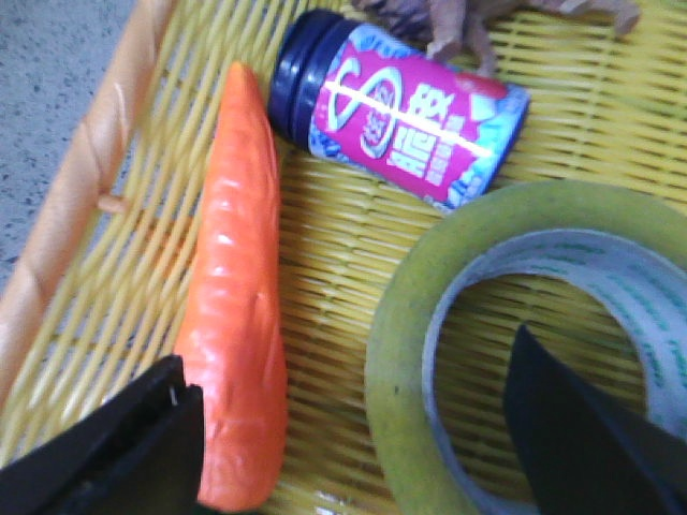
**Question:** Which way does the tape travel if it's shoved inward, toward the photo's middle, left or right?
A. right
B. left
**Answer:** B

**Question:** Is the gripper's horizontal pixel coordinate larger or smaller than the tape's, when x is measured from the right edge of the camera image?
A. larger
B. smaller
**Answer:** A

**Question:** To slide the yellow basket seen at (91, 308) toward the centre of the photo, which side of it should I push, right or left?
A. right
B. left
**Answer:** B

